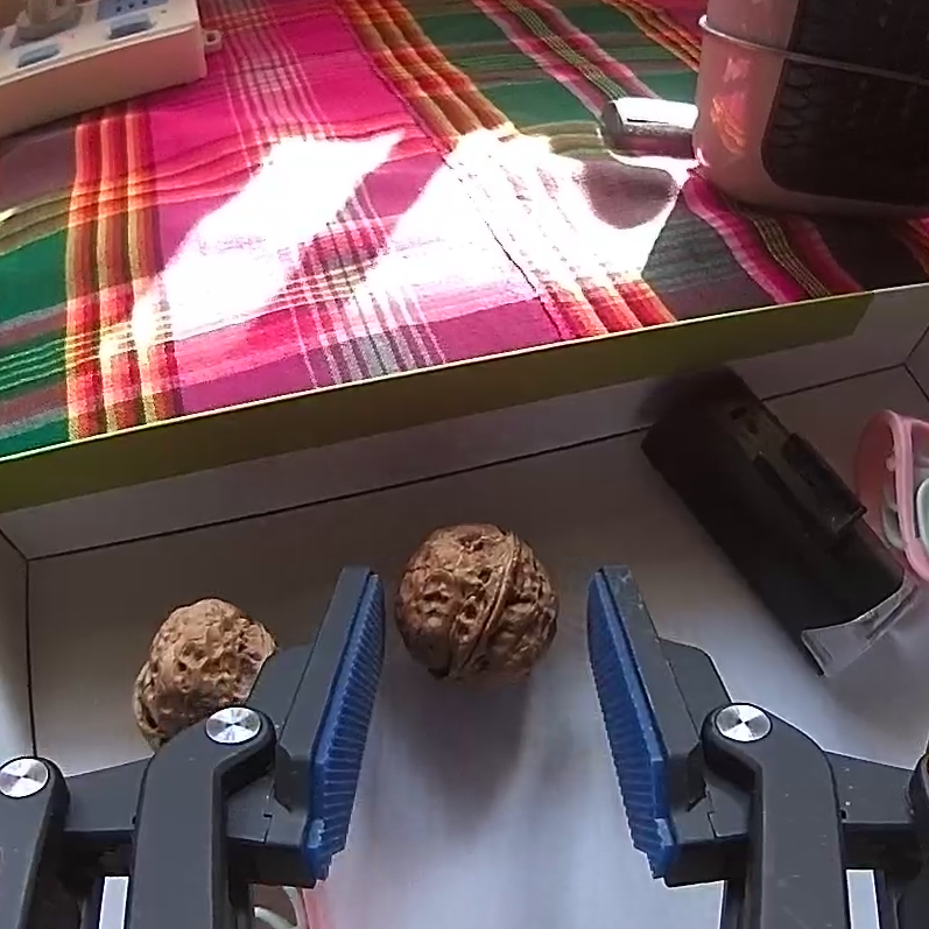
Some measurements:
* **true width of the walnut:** 0.028 m
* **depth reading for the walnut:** 0.113 m
